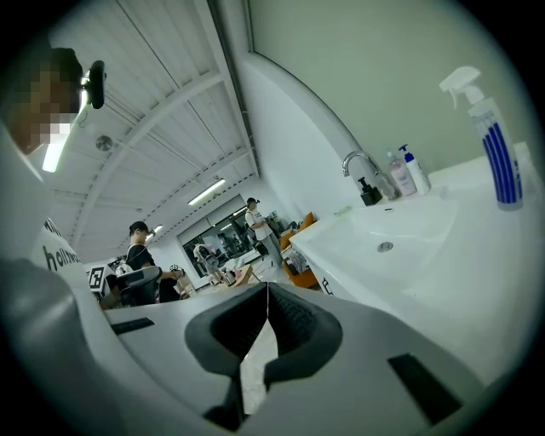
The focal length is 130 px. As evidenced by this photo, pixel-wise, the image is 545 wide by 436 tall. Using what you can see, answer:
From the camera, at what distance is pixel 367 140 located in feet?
1.93

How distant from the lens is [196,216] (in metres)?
4.13

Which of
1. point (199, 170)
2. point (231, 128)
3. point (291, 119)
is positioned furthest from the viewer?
point (199, 170)

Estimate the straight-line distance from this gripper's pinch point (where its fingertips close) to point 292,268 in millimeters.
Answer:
1244

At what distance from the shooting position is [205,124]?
170.7cm

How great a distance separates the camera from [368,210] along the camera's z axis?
529mm

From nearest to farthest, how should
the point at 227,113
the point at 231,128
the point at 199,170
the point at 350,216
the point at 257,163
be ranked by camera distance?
the point at 350,216 < the point at 227,113 < the point at 231,128 < the point at 199,170 < the point at 257,163

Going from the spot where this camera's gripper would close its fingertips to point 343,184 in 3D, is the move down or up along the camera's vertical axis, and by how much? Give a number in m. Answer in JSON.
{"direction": "up", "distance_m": 0.302}

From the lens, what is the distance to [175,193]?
9.404 ft

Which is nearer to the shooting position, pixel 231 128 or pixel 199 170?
pixel 231 128

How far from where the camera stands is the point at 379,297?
5.27 inches

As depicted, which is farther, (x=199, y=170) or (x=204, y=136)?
(x=199, y=170)

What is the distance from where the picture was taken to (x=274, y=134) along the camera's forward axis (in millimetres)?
1406

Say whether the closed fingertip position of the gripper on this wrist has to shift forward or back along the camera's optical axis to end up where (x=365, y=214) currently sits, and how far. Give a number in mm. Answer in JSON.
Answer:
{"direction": "forward", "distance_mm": 447}

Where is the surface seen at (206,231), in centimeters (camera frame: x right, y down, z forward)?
(-223.5, 40.2, 428.2)

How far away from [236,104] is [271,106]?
0.90 meters

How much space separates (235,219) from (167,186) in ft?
7.72

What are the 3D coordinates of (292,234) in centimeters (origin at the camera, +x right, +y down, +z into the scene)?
(44.4, 28.4, 243.1)

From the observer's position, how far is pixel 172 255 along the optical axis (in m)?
4.01

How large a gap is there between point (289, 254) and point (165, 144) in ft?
8.10

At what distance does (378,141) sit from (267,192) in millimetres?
3841

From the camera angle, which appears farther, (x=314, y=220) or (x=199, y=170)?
(x=199, y=170)

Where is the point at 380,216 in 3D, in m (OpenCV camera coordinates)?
(0.490, -0.014, 0.463)

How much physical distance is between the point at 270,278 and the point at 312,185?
6.629 feet

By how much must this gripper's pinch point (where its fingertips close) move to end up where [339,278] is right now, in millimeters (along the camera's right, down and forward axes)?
(146, 65, 118)

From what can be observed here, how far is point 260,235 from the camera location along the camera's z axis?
8.727ft

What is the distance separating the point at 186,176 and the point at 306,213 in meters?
2.78
